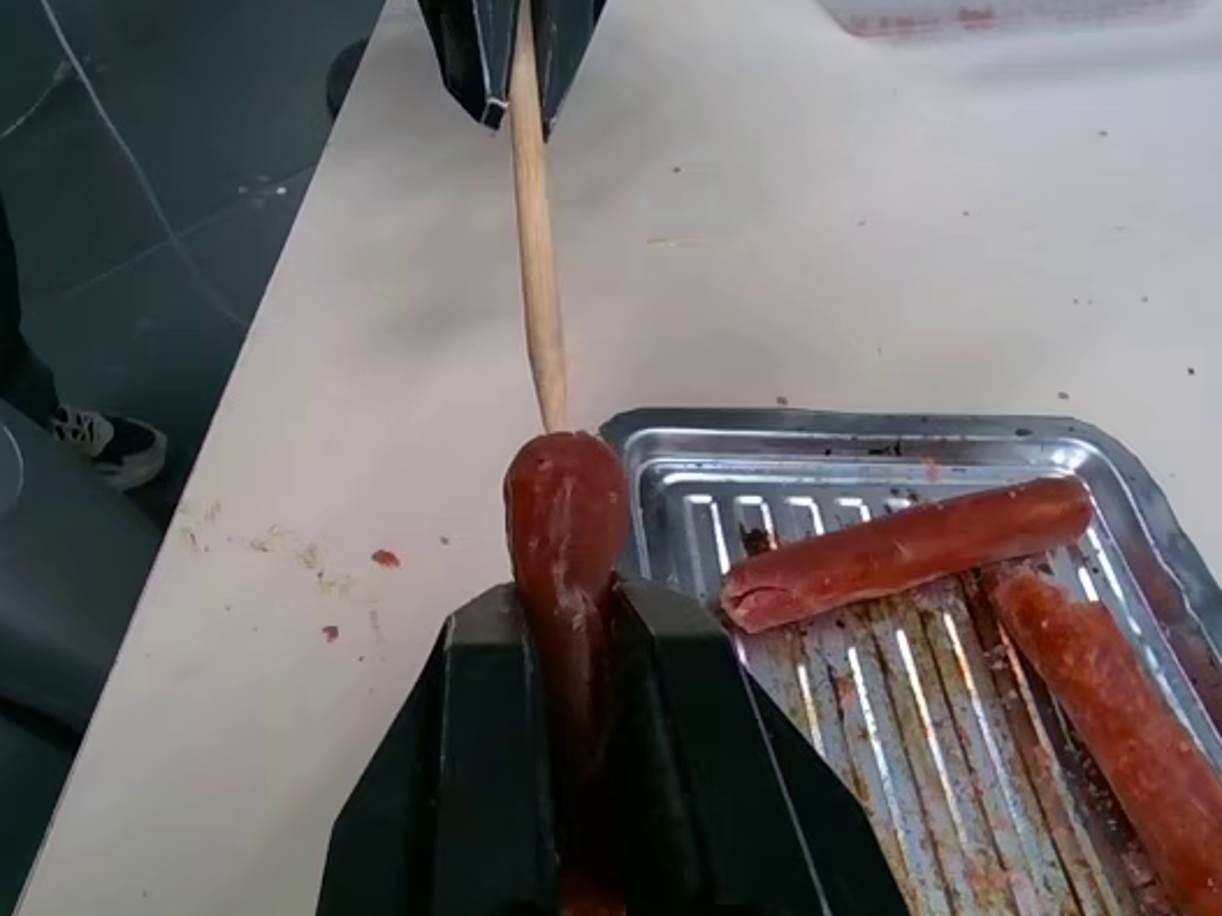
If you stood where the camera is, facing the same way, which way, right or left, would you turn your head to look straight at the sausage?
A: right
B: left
A
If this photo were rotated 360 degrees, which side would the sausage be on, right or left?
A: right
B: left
A
